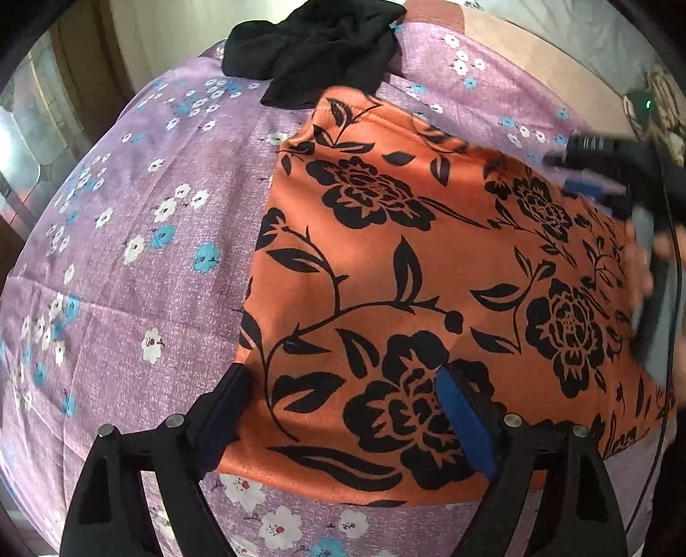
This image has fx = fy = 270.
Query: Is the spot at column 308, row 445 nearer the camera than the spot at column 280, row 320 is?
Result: Yes.
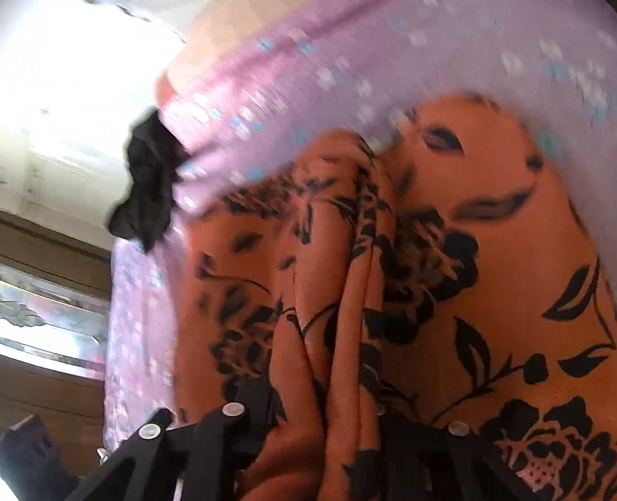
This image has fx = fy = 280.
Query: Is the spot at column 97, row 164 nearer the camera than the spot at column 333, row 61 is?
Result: No.
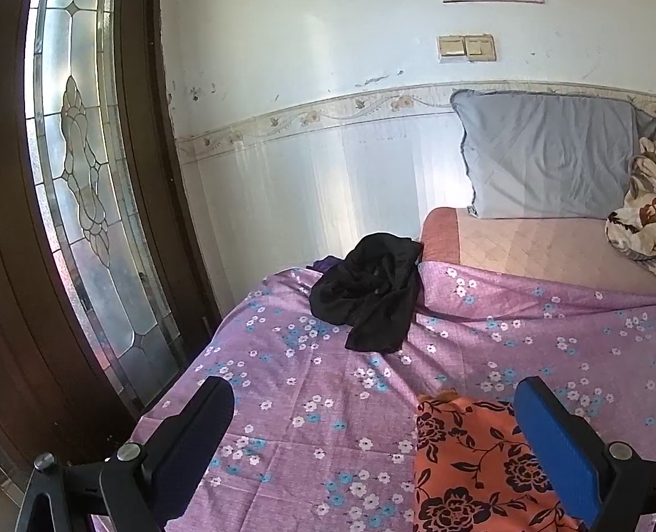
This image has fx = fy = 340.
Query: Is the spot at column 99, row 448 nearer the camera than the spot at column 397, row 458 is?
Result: No.
